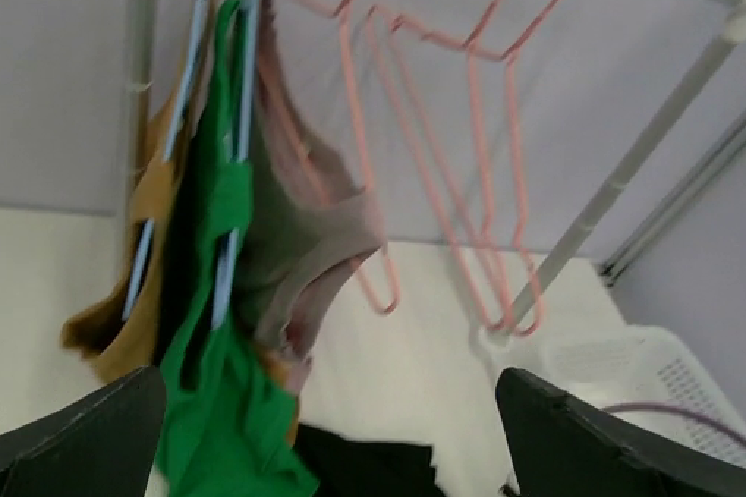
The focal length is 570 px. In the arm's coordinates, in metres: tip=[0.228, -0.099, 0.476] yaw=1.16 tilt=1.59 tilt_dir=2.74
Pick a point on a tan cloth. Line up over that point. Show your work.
Tan cloth: at (117, 346)
Going straight down, the gripper lands: below the image
Offset right in the image ≈ -0.105 m
Offset up in the image ≈ 0.198 m
Image right, in the arm's axes = (cos(yaw), sin(yaw)) = (cos(1.16), sin(1.16)) = (0.399, 0.917)
Image up, in the arm's axes = (-sin(yaw), cos(yaw)) = (-0.917, 0.399)
Move = offset right · image right + offset up · image up = -0.105 · (0.399, 0.917) + 0.198 · (-0.917, 0.399) = (-0.223, -0.017) m
New position = tip + move = (0.228, -0.099) + (-0.223, -0.017) = (0.005, -0.116) m
Length of the move = √((-0.223)² + (-0.017)²) = 0.224 m
Lined up before moving (within 0.02 m)? 0.224 ≥ 0.02, so no
